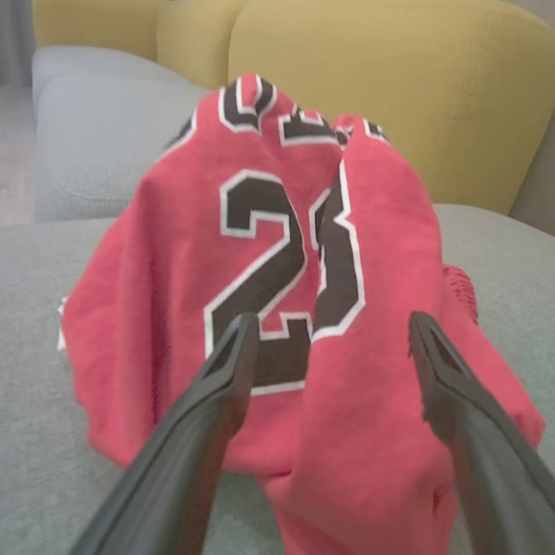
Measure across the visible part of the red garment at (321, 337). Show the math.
Real size ≈ 12.7 cm
Endpoints: (233, 471), (422, 185)
Apparent size = √((422 - 233)² + (471 - 185)²) = 343 px
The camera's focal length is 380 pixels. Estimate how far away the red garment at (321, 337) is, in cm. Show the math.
Depth = focal length × real size / apparent size = 380 × 12.7 / 343 = 14.1 cm
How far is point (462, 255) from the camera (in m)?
0.377
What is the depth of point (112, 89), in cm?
91.7
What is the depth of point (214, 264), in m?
0.130
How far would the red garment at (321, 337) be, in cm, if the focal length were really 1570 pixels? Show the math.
Depth = focal length × real size / apparent size = 1570 × 12.7 / 343 = 58.1 cm
